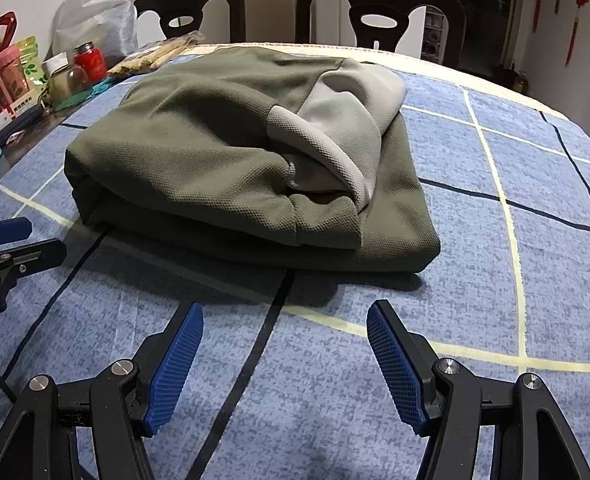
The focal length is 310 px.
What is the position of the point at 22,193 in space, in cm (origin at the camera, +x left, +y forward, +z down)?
(34.5, 27.2, -5.6)

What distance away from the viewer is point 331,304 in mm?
184

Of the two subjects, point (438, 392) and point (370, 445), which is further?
point (370, 445)

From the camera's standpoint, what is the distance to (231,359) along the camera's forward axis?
0.531 feet

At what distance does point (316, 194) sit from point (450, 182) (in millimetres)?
152

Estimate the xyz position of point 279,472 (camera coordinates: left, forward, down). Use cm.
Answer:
(0.6, 12.1, 11.6)

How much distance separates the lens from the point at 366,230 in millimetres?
194

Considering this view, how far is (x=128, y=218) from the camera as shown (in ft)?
0.672

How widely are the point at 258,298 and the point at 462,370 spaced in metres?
0.135

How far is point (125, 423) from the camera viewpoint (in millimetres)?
55

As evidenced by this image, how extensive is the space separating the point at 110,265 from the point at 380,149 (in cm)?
22.1

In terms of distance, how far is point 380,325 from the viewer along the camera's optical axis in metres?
0.108

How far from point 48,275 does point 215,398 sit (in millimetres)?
180

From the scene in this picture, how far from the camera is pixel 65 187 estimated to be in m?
0.271

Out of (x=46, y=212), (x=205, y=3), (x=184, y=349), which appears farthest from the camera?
(x=205, y=3)

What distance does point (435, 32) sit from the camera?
2.262 meters

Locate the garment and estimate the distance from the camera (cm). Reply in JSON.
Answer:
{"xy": [245, 172], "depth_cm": 17.5}

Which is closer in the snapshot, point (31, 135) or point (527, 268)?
point (527, 268)
